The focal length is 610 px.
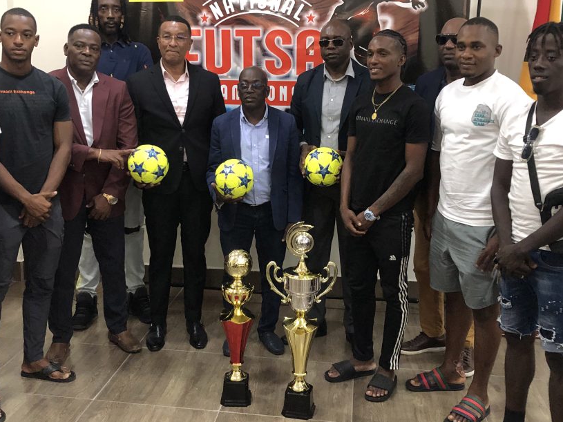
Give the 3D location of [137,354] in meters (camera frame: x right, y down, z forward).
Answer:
(-0.82, 0.81, 3.44)

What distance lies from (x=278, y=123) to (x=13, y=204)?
1357 mm

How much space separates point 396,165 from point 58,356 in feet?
6.68

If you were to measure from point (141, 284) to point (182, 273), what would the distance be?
608 mm

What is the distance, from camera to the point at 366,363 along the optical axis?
3232 mm

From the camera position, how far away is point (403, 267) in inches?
115

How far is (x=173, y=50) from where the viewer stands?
319 centimetres

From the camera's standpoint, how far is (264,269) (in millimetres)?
3660

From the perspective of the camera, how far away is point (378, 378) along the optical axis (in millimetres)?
3066

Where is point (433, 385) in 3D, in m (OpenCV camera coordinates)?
(0.76, 0.88, 3.13)

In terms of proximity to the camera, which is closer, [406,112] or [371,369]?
[406,112]

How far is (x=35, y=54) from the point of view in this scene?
427cm

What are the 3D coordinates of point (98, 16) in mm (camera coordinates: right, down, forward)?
(-1114, -1185, 3595)

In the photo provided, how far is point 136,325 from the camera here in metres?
3.85

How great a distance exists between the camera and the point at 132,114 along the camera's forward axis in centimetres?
320

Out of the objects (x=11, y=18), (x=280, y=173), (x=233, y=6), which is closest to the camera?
(x=11, y=18)

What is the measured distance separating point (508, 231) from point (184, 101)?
5.97 feet

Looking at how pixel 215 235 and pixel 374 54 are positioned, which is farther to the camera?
pixel 215 235

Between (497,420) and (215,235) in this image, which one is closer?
(497,420)

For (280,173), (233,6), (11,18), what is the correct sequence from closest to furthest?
(11,18) → (280,173) → (233,6)

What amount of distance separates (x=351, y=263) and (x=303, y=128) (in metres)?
0.84

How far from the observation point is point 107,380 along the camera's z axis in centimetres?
314

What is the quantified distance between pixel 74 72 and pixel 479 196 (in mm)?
2057
